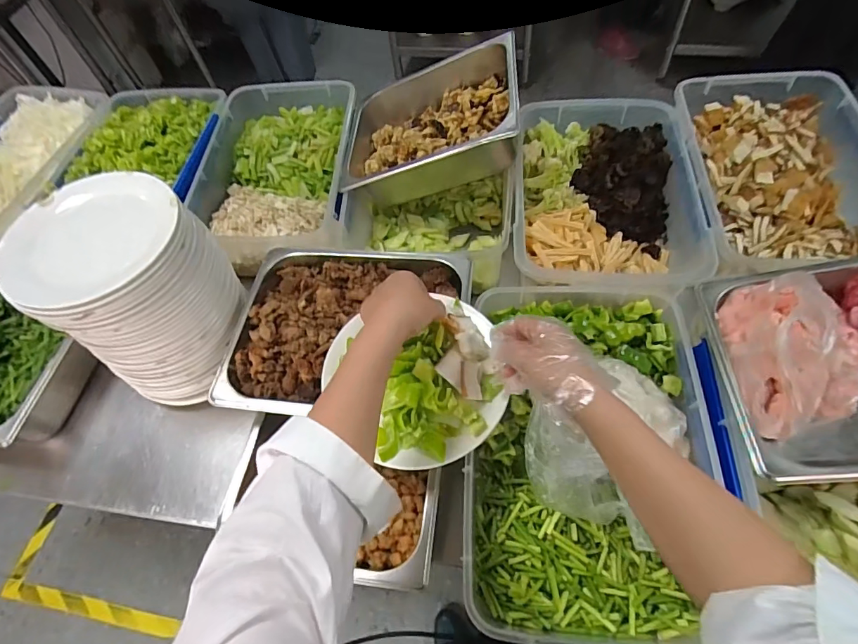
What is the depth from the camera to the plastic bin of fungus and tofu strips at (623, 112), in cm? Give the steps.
Edge pixels: (513, 234), (713, 234)
Real span across the view ≈ 33.0 cm
Span in pixels = 713 − 513 = 200 px
Focal length ≈ 460 px
Distance from the camera = focal length × real span / span in pixels = 460 × 33.0 / 200 = 75.9 cm
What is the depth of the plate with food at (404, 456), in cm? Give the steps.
Edge pixels: (322, 370), (509, 398)
Real span across the view ≈ 21.4 cm
Span in pixels = √((509 − 322)² + (398 − 370)²) = 189 px
Distance from the camera = focal length × real span / span in pixels = 460 × 21.4 / 189 = 52.1 cm
